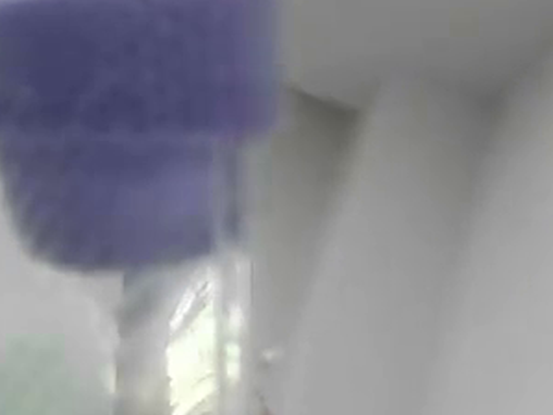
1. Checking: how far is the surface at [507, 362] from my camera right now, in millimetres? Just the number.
1693
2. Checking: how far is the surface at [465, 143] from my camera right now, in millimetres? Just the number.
2423
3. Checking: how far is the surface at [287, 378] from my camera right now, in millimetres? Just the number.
2014
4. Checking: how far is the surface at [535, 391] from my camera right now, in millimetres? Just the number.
1549
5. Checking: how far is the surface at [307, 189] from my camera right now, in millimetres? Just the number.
2609
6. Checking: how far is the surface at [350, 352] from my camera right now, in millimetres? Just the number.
2056
